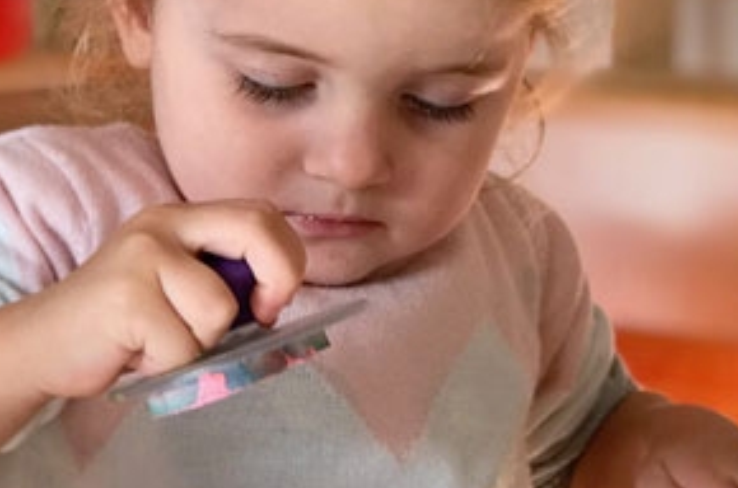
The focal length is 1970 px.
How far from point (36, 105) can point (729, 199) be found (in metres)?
2.32

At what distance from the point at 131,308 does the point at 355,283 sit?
29cm

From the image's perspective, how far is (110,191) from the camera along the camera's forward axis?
83cm

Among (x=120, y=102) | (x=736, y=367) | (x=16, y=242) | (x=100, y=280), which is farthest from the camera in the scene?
(x=736, y=367)

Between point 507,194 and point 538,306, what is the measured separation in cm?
6

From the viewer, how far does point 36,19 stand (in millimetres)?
3302

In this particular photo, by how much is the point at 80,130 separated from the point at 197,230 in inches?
9.3

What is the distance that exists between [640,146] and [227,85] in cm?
271

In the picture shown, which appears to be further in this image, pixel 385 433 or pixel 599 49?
pixel 599 49

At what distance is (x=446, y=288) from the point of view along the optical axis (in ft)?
3.06

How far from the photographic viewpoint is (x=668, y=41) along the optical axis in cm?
331

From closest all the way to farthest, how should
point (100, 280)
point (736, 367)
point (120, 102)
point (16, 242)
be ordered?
1. point (100, 280)
2. point (16, 242)
3. point (120, 102)
4. point (736, 367)

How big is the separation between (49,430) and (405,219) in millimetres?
172

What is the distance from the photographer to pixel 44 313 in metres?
0.65

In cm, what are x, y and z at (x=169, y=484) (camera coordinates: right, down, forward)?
(-8, 10, 82)

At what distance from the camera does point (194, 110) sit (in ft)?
2.65

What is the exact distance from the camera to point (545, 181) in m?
3.56

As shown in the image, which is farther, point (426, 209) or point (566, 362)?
point (566, 362)

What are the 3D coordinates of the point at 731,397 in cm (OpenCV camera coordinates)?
(57, 24, 311)

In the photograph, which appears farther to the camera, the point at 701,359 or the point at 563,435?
the point at 701,359

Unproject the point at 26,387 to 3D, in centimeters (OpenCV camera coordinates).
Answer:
(-12, 5, 67)

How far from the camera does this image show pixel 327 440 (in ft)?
2.83

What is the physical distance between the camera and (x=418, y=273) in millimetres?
931
